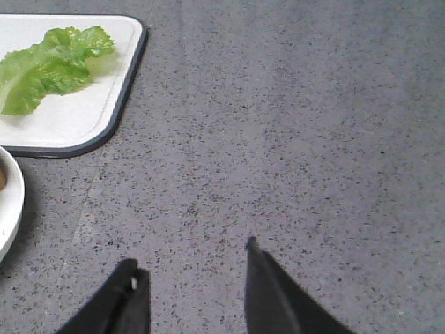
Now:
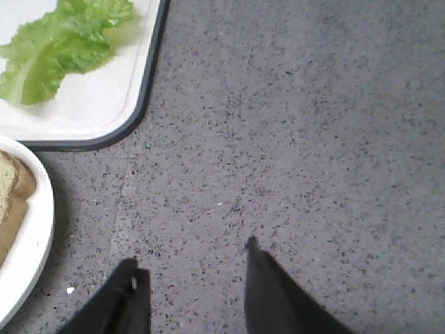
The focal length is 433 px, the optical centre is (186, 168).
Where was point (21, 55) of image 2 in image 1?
[7, 75]
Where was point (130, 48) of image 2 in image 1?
[108, 77]
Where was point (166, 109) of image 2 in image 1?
[135, 129]
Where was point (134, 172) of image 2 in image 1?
[101, 177]
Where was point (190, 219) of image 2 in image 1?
[150, 218]
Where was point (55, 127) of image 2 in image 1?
[31, 135]
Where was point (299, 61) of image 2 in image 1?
[253, 99]
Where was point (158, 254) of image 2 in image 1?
[117, 245]
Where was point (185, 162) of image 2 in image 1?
[149, 172]
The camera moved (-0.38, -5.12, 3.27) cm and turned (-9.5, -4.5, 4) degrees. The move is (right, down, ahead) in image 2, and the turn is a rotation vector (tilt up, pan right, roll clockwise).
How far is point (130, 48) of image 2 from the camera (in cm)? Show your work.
Same point in image 1: (108, 77)
Lens distortion: small
Without the rotation = (108, 77) rotated by (9.5, 4.5, -4) degrees = (131, 5)
Disparity in y = 5 - 48 = -43 px
Pixels from centre = 5 - 168 = -163 px
Depth = (focal length * move down - pixels from centre * move ahead) / disparity = (433 * (-5.12) - (-163) * 3.27) / (-43) = (-2216.96 - (-533.01)) / (-43) = -1683.95 / (-43) = 39.2 cm
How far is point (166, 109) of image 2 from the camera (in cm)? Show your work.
Same point in image 1: (135, 129)
Lens distortion: small
Without the rotation = (135, 129) rotated by (9.5, 4.5, -4) degrees = (163, 58)
Disparity in y = 58 - 109 = -51 px
Pixels from centre = 58 - 168 = -110 px
Depth = (focal length * move down - pixels from centre * move ahead) / disparity = (433 * (-5.12) - (-110) * 3.27) / (-51) = (-2216.96 - (-359.7)) / (-51) = -1857.26 / (-51) = 36.4 cm
